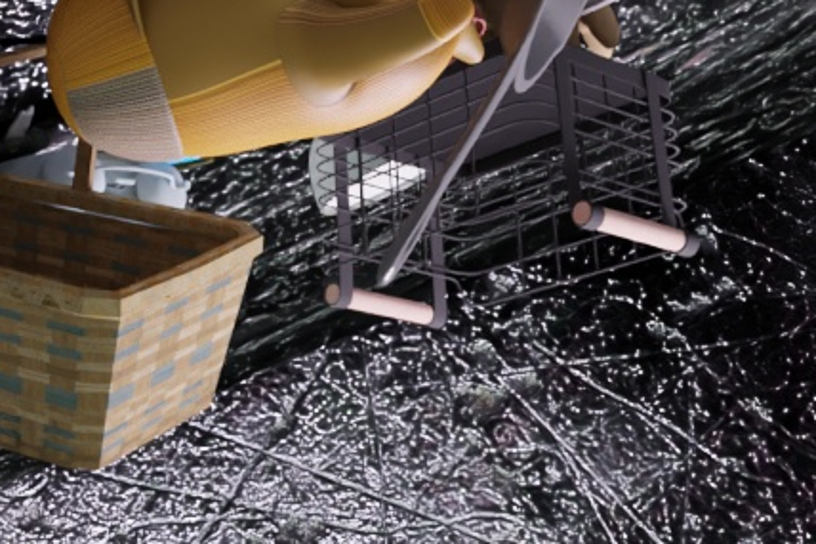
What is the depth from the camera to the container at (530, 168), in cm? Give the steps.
Edges: (314, 190), (666, 91)
True size across the view ≈ 25.1 cm
Size in pixels = √((666 − 314)² + (190 − 91)²) = 366 px
Focal length ≈ 1750 px
Depth = focal length × true size ÷ size in pixels = 1750 × 25.1 ÷ 366 = 120.0 cm
